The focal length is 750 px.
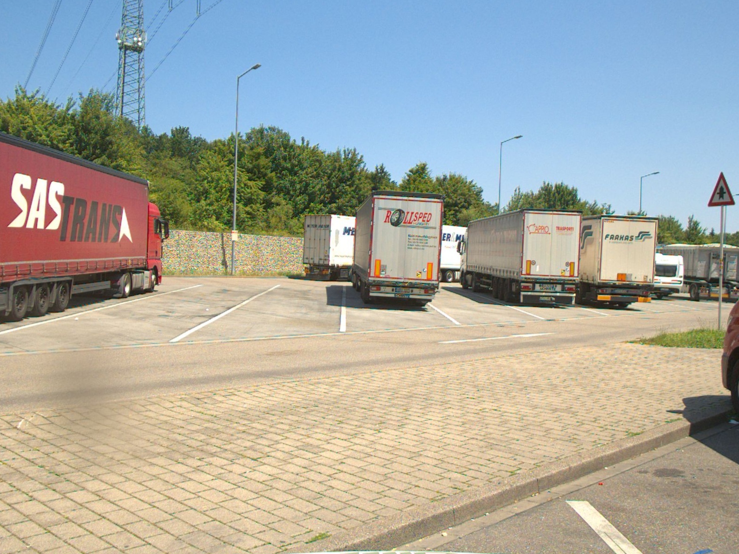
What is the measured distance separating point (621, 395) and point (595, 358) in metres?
3.58

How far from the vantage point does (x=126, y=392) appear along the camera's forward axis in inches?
346

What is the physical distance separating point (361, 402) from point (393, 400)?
58 cm

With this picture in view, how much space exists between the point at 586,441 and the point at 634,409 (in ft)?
6.14

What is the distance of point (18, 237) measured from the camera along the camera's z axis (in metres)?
17.0

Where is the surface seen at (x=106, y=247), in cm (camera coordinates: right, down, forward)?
(-815, -88, 2321)

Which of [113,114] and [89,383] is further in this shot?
[113,114]

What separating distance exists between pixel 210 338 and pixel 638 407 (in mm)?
10403

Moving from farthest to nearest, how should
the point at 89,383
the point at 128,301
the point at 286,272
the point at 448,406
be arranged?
the point at 286,272 → the point at 128,301 → the point at 89,383 → the point at 448,406

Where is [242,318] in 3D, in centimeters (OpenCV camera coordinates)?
(-351, 111, 2077)

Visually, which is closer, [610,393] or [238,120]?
[610,393]

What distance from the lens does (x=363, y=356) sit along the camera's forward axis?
13102 millimetres

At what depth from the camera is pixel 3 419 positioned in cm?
647

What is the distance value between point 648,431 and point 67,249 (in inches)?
667

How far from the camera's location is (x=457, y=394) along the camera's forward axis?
8.62 meters

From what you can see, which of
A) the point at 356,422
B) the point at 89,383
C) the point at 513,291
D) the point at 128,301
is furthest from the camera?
the point at 513,291

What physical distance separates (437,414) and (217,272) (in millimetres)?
41338

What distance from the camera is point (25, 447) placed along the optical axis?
5.64 m

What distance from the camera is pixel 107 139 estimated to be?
44934 millimetres

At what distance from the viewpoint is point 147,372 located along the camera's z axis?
10.7m

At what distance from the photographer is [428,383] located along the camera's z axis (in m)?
9.39

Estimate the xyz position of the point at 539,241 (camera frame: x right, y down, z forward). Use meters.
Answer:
(7.21, -1.46, 32.14)
